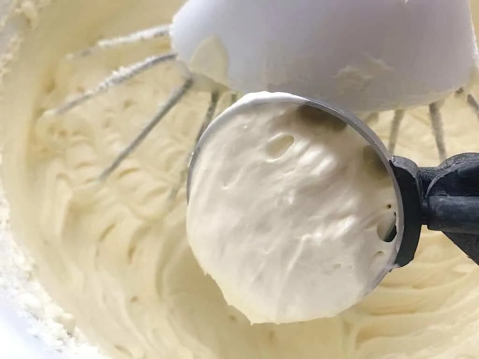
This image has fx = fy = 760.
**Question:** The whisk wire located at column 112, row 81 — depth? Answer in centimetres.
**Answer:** ~24.4 centimetres

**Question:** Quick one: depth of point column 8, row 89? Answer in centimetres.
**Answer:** ~26.8 centimetres

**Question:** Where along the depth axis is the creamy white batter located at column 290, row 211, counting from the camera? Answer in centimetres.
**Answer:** ~19.6 centimetres

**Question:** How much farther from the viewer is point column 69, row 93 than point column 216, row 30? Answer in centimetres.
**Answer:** ~8.1 centimetres

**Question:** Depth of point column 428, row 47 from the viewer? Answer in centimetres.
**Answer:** ~19.8 centimetres

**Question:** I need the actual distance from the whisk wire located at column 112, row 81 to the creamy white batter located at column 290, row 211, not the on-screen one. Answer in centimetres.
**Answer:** ~8.3 centimetres

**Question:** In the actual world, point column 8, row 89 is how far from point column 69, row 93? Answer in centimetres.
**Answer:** ~2.6 centimetres

